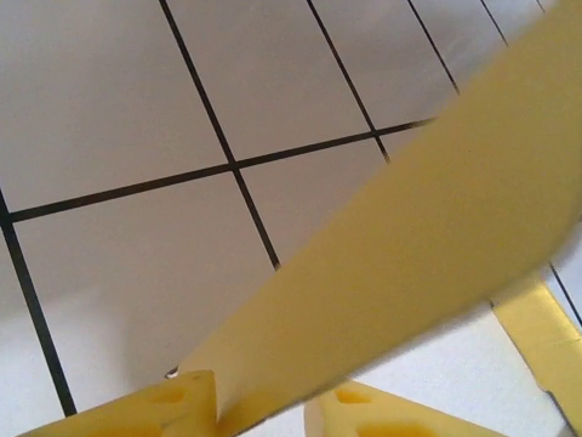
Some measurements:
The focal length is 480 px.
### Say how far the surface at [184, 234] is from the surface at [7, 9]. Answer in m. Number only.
0.120

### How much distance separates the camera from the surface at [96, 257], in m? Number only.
0.175

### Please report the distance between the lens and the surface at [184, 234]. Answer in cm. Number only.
19.8

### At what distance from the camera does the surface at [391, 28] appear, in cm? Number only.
33.2

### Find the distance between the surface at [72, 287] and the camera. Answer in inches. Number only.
6.6

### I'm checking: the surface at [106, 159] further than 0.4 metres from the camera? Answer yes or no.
No

